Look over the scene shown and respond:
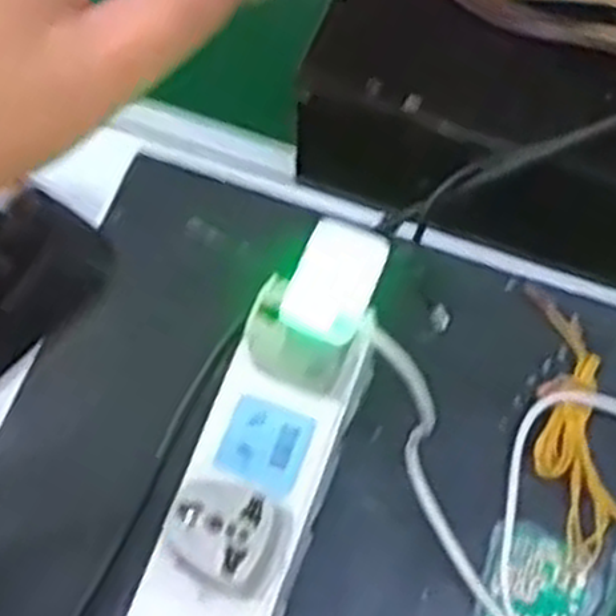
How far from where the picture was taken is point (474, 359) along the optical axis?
1.541 feet

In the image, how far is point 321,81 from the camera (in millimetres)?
434

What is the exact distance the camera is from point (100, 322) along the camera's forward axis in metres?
0.47

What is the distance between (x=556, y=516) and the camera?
441mm

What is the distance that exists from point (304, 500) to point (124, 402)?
3.60 inches

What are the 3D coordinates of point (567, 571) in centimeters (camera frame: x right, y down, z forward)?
(10.6, 10.7, 43.2)

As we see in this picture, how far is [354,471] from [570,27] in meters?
0.21

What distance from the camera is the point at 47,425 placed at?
0.46 meters

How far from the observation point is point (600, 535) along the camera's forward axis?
1.423 ft

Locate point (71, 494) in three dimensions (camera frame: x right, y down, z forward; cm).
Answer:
(-10.0, 7.8, 44.1)

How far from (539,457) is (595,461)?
25mm

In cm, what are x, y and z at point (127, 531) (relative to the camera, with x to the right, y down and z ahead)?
(-7.4, 9.1, 42.8)

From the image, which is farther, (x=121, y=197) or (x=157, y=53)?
(x=121, y=197)

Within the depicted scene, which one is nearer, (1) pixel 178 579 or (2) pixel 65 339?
(1) pixel 178 579

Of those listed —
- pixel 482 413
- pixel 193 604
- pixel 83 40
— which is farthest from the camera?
pixel 482 413

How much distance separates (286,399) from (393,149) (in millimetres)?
119

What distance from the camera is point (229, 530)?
0.39m

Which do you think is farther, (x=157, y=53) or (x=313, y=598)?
(x=313, y=598)

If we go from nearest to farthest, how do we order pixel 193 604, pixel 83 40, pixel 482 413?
pixel 83 40
pixel 193 604
pixel 482 413

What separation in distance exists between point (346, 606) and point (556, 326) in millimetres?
152

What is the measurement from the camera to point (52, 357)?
46.6 cm

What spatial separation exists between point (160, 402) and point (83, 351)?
4.8cm

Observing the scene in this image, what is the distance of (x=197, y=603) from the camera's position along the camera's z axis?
405mm
